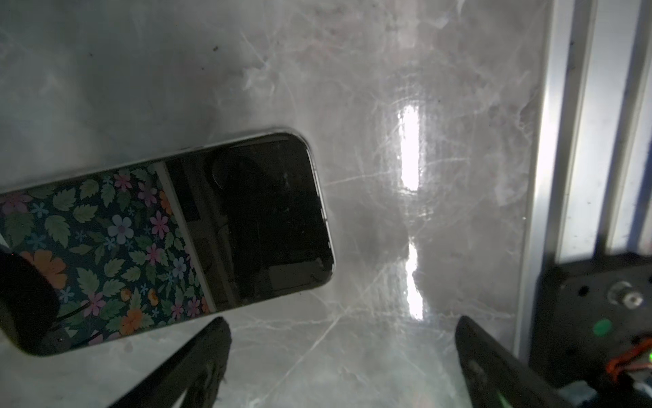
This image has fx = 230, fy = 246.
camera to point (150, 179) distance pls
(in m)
0.088 metres
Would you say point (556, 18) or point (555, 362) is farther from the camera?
point (555, 362)
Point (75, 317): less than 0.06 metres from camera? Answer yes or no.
no
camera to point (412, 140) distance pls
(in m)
0.105 metres
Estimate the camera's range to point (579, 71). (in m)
0.104 metres
